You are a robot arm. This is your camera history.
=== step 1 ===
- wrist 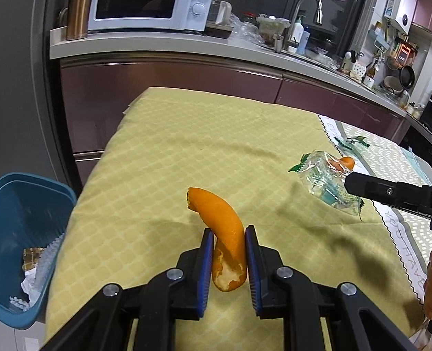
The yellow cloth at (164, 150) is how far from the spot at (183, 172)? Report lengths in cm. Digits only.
4.1

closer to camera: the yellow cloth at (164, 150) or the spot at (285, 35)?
yellow cloth at (164, 150)

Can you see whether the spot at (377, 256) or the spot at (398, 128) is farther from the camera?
spot at (398, 128)

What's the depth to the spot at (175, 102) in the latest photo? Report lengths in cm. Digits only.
33.3

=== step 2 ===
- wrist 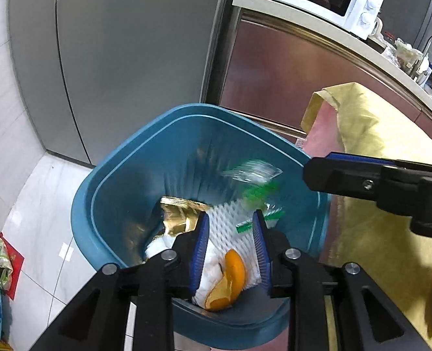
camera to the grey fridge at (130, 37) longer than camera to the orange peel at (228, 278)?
Yes.

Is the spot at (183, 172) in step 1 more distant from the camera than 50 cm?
No.

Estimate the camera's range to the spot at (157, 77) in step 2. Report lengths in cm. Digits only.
47.1

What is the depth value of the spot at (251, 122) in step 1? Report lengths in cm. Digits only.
33.6

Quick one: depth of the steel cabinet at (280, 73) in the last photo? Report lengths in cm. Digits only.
49.6

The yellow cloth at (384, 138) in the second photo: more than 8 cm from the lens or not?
Yes.

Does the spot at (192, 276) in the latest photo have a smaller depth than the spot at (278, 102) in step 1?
Yes.

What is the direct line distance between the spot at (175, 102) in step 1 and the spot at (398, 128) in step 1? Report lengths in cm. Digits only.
182.6

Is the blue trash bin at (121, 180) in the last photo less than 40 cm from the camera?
Yes.

